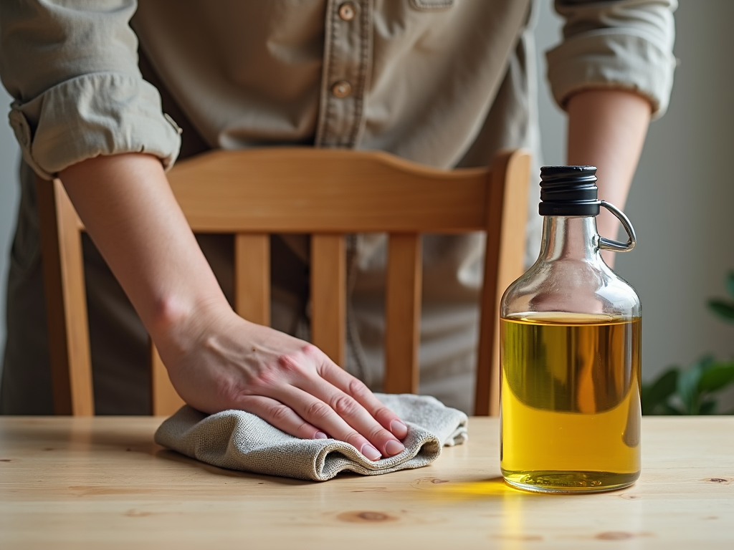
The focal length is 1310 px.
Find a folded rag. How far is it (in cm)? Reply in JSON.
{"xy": [309, 455], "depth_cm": 84.9}
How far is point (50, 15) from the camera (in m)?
1.052
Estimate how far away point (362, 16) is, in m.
1.277
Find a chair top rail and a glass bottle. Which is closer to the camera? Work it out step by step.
Chair top rail: pixel (327, 193), depth ≈ 127.1 cm
Glass bottle: pixel (570, 351), depth ≈ 79.6 cm
Comparison: 79.6 < 127.1
Closer to the camera: glass bottle
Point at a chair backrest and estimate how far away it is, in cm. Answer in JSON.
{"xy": [327, 218], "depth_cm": 127.3}
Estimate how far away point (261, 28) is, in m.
1.269
